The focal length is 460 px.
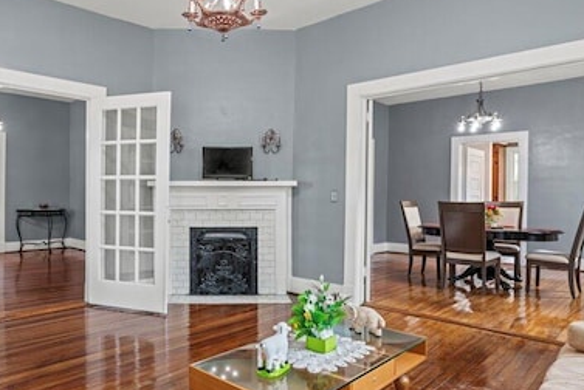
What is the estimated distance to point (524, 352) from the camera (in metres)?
3.72

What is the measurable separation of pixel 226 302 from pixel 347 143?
2.03 m

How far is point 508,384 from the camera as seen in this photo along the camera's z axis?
3.11m

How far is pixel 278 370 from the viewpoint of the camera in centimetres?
213

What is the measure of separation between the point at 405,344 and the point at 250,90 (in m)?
3.40

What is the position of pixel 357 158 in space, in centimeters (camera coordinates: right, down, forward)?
(61, -37, 478)

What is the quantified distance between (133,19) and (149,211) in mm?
2090

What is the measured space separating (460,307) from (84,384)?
368cm

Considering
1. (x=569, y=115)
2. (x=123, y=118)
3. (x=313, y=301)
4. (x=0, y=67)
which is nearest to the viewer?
(x=313, y=301)

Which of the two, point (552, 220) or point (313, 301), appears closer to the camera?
point (313, 301)

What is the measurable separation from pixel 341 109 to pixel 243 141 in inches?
44.0

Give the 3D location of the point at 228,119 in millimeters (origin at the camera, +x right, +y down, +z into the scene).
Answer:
(-731, -847, 5152)

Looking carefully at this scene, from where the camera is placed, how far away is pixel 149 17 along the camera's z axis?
4.69 metres

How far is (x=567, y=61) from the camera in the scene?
12.0 feet

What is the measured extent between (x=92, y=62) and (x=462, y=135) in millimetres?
6339

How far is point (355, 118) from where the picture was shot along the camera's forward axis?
478cm

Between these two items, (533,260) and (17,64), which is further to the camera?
(533,260)

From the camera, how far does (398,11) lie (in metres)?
4.49

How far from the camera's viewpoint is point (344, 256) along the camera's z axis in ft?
16.0

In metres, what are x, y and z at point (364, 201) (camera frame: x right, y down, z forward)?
(0.70, 0.07, 4.89)

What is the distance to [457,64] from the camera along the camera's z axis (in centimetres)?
414

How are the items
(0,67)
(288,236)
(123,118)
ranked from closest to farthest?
1. (0,67)
2. (123,118)
3. (288,236)

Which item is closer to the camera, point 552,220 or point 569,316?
point 569,316
